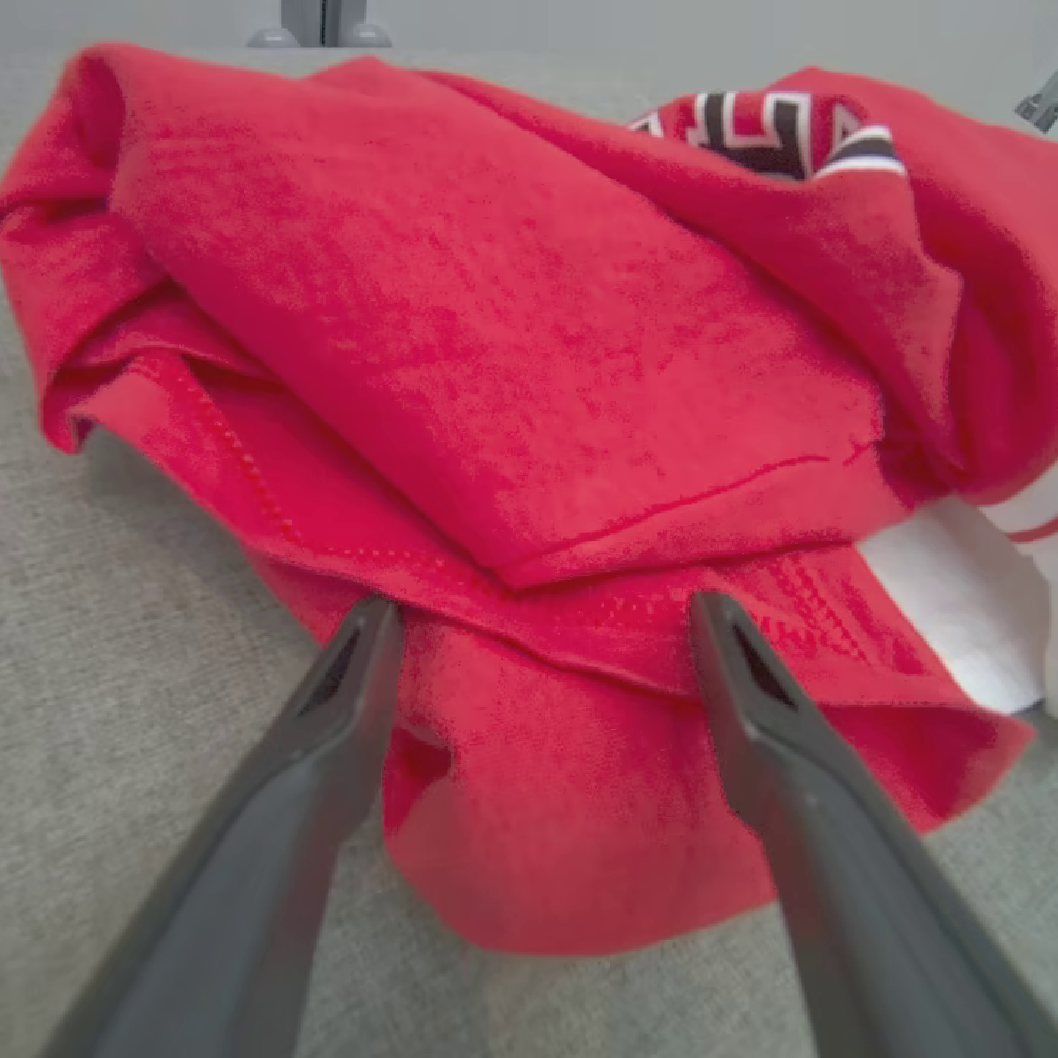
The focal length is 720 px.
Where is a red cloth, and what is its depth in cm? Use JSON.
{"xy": [545, 369], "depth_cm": 11.9}
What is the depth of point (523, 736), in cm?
10.4
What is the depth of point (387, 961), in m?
0.118
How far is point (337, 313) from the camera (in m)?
0.109
